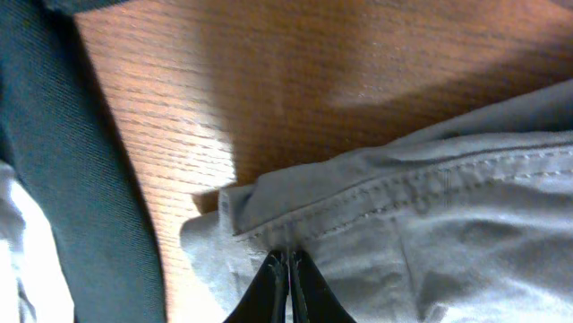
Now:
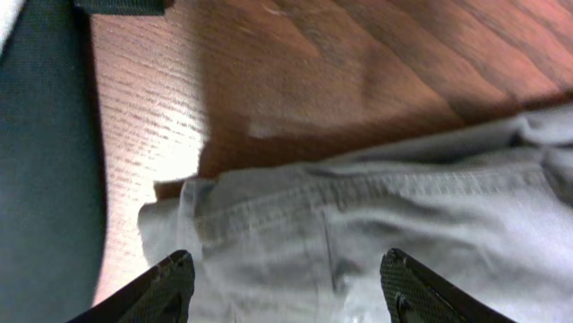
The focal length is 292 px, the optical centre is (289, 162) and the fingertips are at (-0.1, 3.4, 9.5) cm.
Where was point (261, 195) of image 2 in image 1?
[310, 201]
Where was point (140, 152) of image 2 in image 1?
[169, 164]
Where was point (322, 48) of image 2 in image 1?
out of view
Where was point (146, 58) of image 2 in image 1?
[147, 55]
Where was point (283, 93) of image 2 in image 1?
[322, 63]
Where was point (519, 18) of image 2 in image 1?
out of view
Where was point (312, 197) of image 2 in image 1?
[378, 198]
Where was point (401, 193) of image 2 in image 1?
[517, 178]
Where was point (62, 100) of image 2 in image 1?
[68, 123]
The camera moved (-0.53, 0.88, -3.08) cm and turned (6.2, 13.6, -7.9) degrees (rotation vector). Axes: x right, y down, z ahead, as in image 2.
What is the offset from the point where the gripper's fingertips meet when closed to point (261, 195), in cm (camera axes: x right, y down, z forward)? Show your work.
Same point in image 1: (310, 201)
Lens distortion: small
Corrected for the turn = (310, 201) rotated by (-6.2, -13.6, 7.9) degrees = (232, 232)
Disparity in y = 232 - 195 = 37 px
Pixels from centre = 232 - 162 = 70 px
Depth = (focal length * move down - pixels from centre * move ahead) / disparity = (292 * 0.88 - 70 * (-3.08)) / 37 = (256.96 - (-215.6)) / 37 = 472.56 / 37 = 12.8 cm
Right of the camera = (x - centre x) * depth / focal length = (261 - 289) * 12.8 / 292 = -1.2 cm
Down from the camera = (y - centre y) * depth / focal length = (195 - 162) * 12.8 / 292 = 1.4 cm
Offset = (right, down, depth) - fingertips = (-1.2, 1.4, 12.8) - (-0.1, 3.4, 9.5) = (-1.1, -2.0, 3.3) cm
Would the fingertips close on that exact spot? no
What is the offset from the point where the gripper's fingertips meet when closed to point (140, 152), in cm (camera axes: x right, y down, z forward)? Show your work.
Same point in image 1: (169, 164)
Lens distortion: small
Corrected for the turn = (169, 164) rotated by (-6.2, -13.6, 7.9) degrees = (76, 174)
Disparity in x = 76 - 140 = -64 px
Pixels from centre = 76 - 289 = -213 px
Depth = (focal length * move right - pixels from centre * move ahead) / disparity = (292 * (-0.53) - (-213) * (-3.08)) / (-64) = (-154.76 - 656.04) / (-64) = -810.8 / (-64) = 12.7 cm
Right of the camera = (x - centre x) * depth / focal length = (140 - 289) * 12.7 / 292 = -6.5 cm
Down from the camera = (y - centre y) * depth / focal length = (152 - 162) * 12.7 / 292 = -0.4 cm
Offset = (right, down, depth) - fingertips = (-6.5, -0.4, 12.7) - (-0.1, 3.4, 9.5) = (-6.4, -3.8, 3.2) cm
Would the fingertips close on that exact spot? no
